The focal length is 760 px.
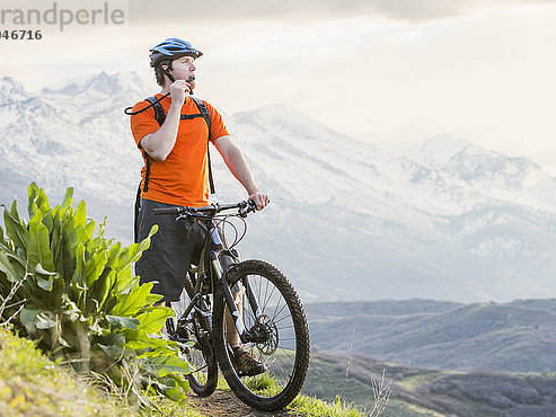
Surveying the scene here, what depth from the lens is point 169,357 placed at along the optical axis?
4673 millimetres

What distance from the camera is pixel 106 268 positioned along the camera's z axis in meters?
4.60

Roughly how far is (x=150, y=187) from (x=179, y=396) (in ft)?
5.45

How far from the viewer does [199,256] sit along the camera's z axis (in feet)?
19.1

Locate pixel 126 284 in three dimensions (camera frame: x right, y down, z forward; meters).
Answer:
(-0.93, 0.47, 4.71)

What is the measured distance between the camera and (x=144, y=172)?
18.8 ft

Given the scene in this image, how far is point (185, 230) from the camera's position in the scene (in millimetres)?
5644

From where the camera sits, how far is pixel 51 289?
4.41 meters

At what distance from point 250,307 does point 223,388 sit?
69.0 inches

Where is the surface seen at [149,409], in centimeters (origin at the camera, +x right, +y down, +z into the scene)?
(-74, 116, 441)

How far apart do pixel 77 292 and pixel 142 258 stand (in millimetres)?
1202

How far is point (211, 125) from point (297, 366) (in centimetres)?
198

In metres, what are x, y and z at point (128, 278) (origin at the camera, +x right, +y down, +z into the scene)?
(-0.92, 0.43, 4.69)

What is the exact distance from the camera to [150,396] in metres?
4.64

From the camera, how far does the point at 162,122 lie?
559cm

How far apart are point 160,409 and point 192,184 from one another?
67.6 inches

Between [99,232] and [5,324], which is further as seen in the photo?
[99,232]

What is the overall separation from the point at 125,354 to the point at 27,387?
4.18 ft

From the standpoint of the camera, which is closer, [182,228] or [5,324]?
[5,324]

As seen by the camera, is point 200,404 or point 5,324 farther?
point 200,404

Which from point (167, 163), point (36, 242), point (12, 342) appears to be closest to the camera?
point (12, 342)

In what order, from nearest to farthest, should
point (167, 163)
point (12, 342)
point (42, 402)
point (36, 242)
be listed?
point (42, 402)
point (12, 342)
point (36, 242)
point (167, 163)

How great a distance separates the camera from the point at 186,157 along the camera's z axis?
221 inches
